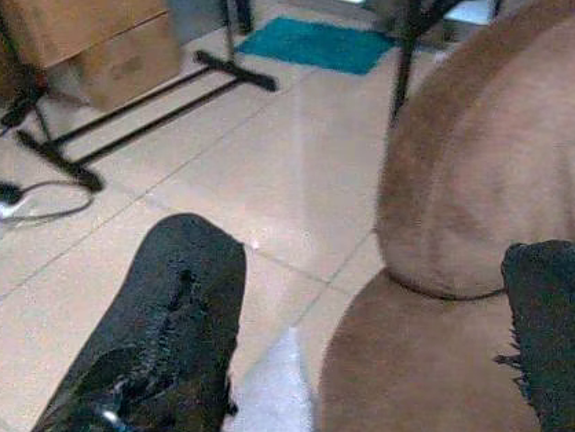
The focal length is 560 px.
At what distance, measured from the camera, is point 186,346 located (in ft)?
0.22

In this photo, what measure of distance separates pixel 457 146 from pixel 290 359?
0.30 m

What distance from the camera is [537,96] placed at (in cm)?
55.8

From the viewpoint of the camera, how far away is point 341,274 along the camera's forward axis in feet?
4.03

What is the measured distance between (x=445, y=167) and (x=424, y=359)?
8.24 inches

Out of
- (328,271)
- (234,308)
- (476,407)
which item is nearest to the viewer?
(234,308)

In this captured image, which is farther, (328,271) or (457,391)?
(328,271)

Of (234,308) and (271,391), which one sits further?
(271,391)

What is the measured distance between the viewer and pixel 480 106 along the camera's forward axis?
1.832 feet

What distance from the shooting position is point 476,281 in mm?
637

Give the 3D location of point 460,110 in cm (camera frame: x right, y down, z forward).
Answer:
(17.9, -10.9, 56.3)

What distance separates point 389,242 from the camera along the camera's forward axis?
2.124ft

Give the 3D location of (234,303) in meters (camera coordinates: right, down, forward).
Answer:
(-0.008, 0.014, 0.091)

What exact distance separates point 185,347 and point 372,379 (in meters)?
0.57

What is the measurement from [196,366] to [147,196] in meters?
1.43

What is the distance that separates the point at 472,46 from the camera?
23.39 inches

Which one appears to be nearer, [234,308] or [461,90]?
[234,308]

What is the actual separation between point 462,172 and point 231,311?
20.46 inches

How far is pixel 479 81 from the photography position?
0.56 m

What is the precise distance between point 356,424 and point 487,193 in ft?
0.90

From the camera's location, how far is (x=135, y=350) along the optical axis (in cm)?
6.3

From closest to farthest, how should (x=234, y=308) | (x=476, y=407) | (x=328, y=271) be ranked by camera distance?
(x=234, y=308)
(x=476, y=407)
(x=328, y=271)

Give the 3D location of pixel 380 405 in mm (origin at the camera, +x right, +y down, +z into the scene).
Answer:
(96, 194, 574)
